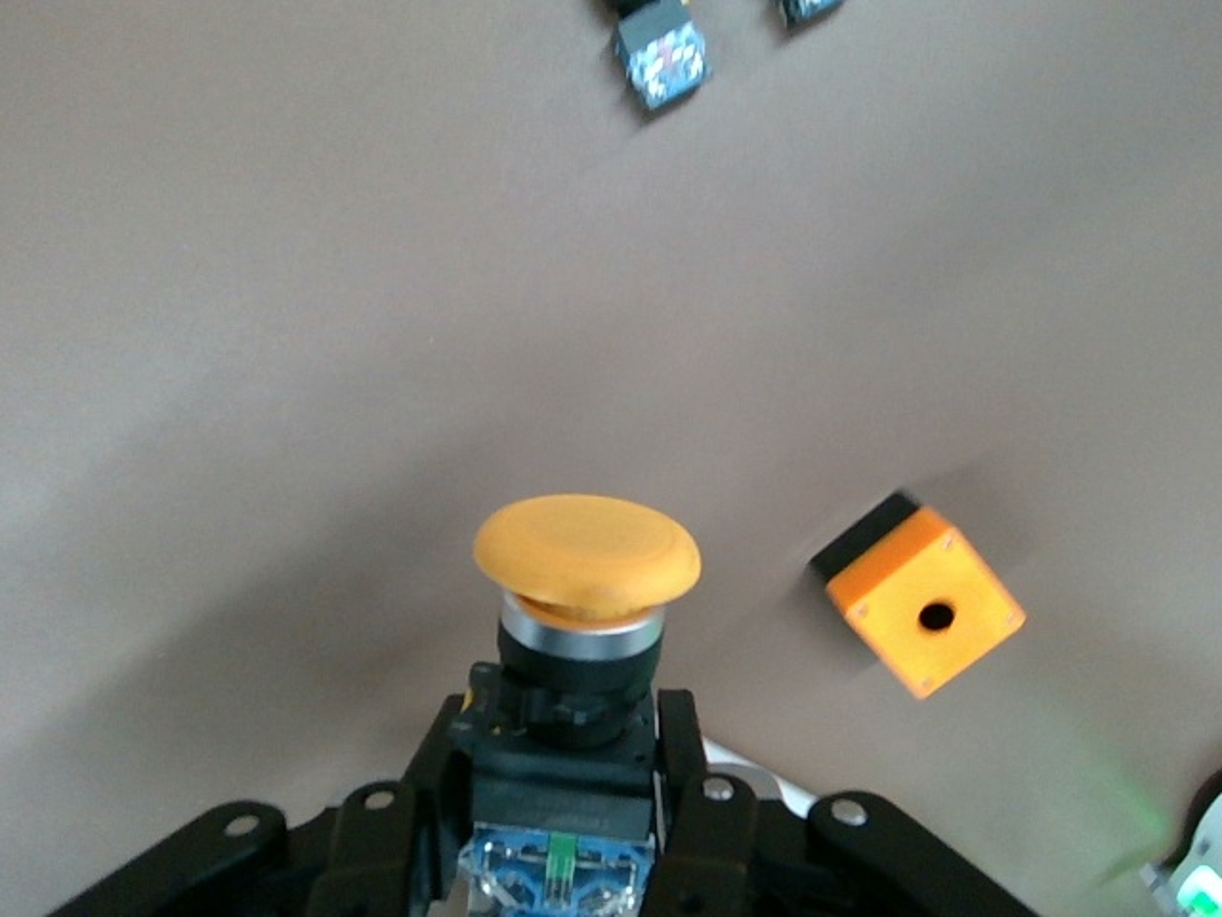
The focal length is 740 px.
camera to the yellow button located at column 596, row 558 distance pls
Answer in inches. Just the number. 4.7
how long the yellow button located at column 596, row 558 in real life
Answer in inches. Just the number. 1.5
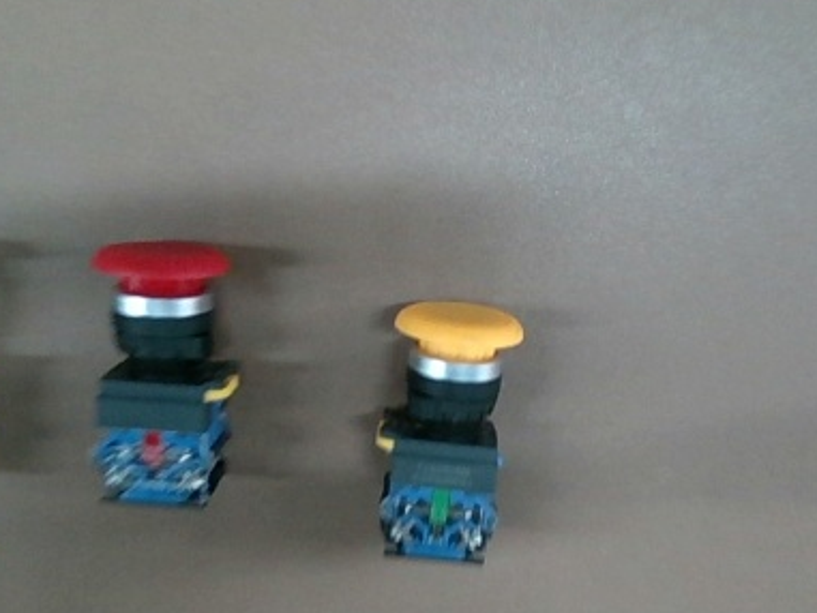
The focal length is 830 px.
camera to the yellow button distance pls
Answer in inches. Just the number. 9.7
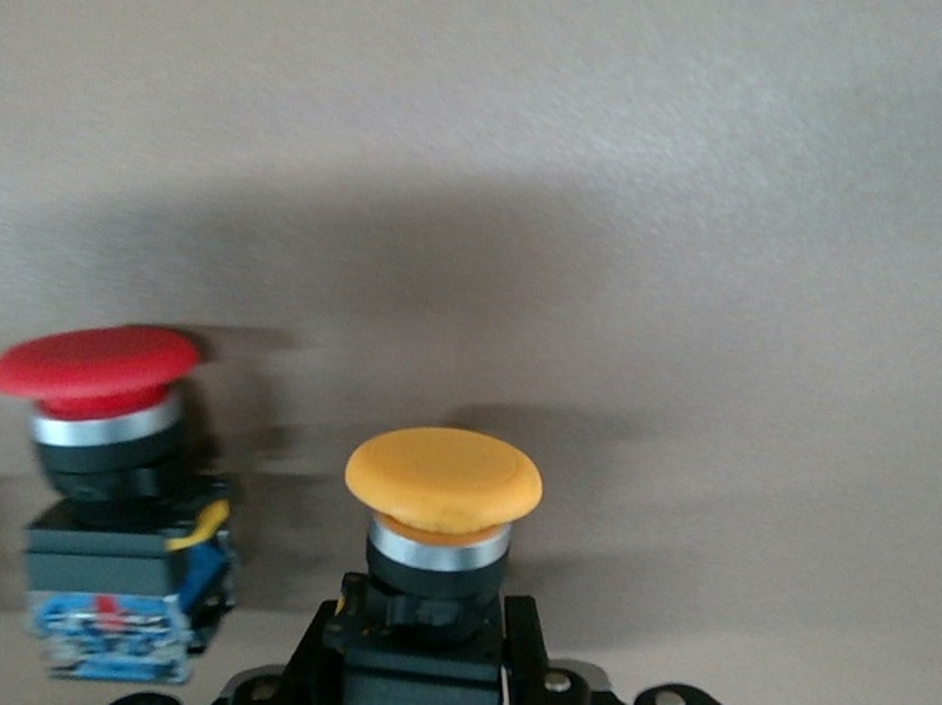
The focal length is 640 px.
camera to the yellow button distance pls
Answer in inches. Just the number. 4.6
